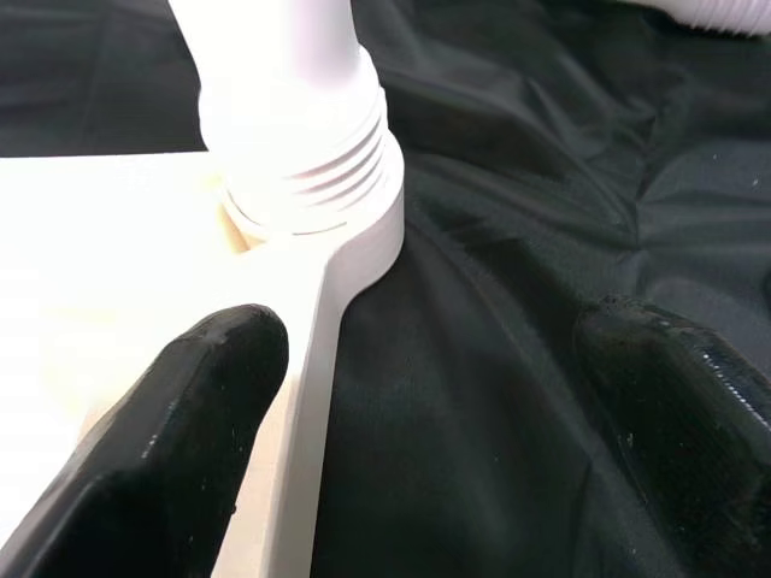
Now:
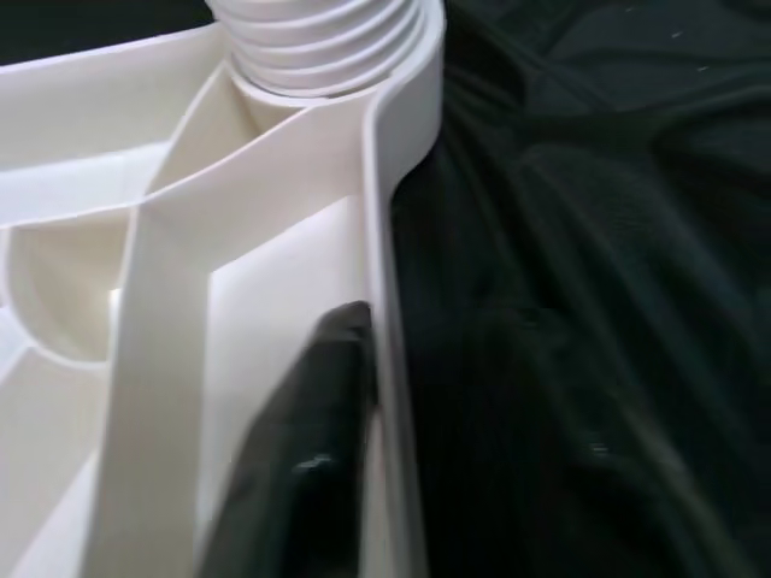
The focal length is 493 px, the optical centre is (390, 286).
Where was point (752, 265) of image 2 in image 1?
out of view
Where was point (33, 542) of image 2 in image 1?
out of view
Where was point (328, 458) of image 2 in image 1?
on the gripper
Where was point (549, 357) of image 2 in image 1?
on the gripper
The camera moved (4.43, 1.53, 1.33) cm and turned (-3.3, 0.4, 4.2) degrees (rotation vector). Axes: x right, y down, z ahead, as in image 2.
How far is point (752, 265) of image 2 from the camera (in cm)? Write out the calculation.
Match in image 1: out of view, so can't triangulate
Depth by eye ≈ 13.1 cm
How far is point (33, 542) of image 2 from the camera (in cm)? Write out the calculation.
Match in image 1: out of view, so can't triangulate
Depth by eye ≈ 11.8 cm
